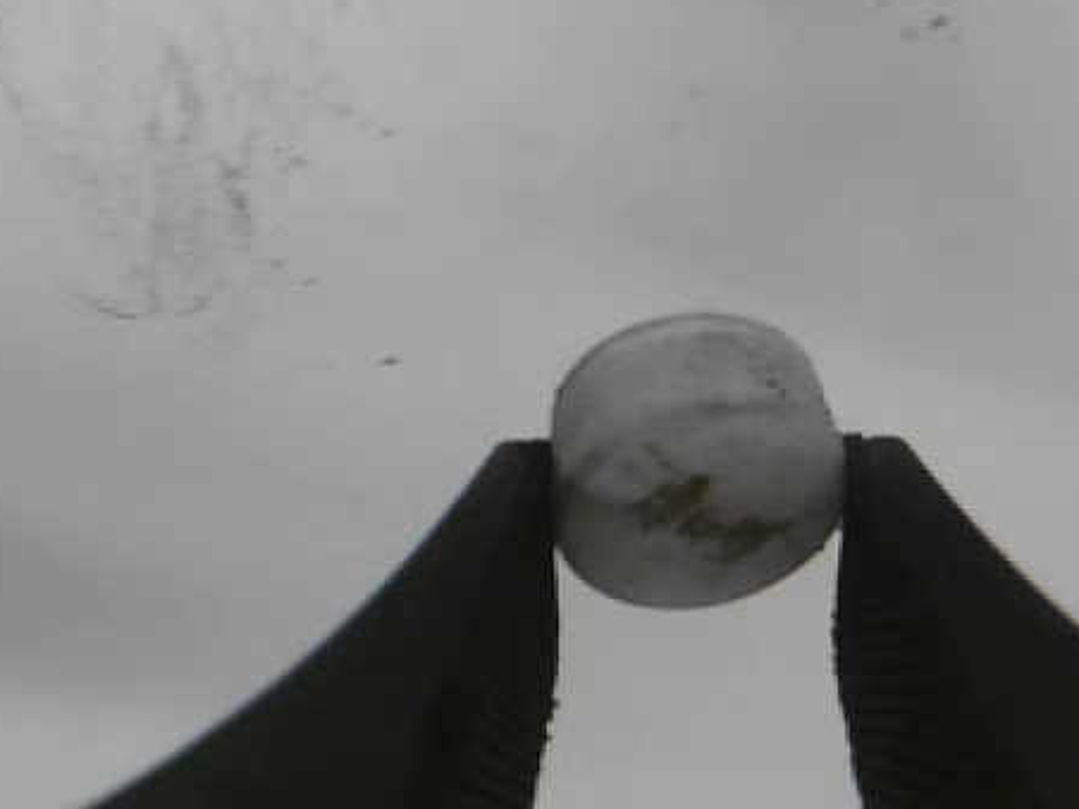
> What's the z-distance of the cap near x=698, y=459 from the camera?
4.4 inches
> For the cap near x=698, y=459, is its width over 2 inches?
no
